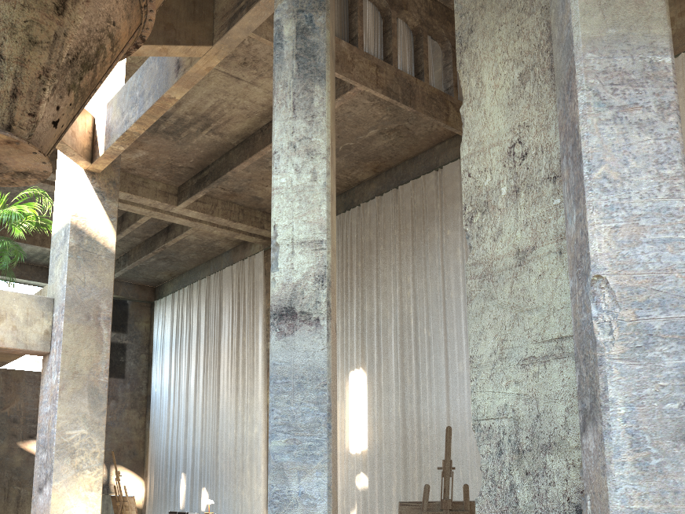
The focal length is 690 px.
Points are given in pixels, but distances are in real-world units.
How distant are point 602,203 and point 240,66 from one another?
474 inches

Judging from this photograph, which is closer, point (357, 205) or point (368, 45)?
point (368, 45)

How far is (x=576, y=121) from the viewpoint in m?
2.46

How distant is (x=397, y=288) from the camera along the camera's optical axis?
53.2 feet

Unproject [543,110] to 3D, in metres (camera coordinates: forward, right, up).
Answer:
(3.52, 0.98, 0.71)

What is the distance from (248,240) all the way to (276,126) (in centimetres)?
1702

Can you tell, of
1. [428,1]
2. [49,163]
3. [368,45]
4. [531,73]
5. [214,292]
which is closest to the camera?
[531,73]

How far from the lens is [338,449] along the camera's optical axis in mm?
16771

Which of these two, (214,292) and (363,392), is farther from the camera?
(214,292)

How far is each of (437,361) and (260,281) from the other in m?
7.86

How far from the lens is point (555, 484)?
2991 millimetres

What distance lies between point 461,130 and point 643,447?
13215mm

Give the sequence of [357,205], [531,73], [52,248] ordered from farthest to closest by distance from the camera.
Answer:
[357,205], [52,248], [531,73]

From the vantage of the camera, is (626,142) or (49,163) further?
(49,163)

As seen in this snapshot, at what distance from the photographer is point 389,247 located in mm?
16836

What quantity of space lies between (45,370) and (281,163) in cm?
615

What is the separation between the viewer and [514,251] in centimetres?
346

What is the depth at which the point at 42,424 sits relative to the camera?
8408 mm

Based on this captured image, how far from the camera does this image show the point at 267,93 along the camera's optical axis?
47.2ft

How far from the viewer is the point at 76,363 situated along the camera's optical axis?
8.38 metres

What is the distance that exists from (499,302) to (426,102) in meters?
11.3

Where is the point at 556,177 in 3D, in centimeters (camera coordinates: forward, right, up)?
(337, 102, 37)

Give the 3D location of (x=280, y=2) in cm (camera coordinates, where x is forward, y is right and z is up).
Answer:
(423, -36, 145)
